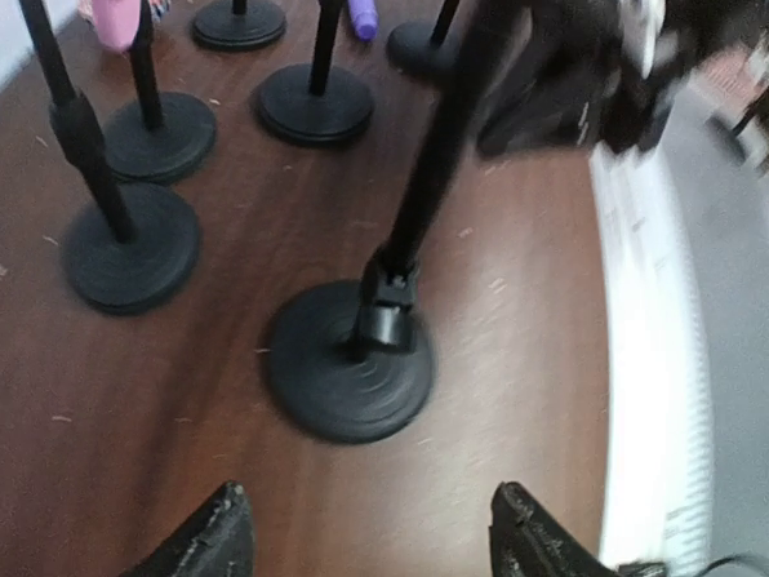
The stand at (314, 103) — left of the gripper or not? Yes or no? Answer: yes
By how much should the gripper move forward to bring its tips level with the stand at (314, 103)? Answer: about 34.4 cm
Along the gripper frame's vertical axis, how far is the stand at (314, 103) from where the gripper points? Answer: up by 8.1 cm
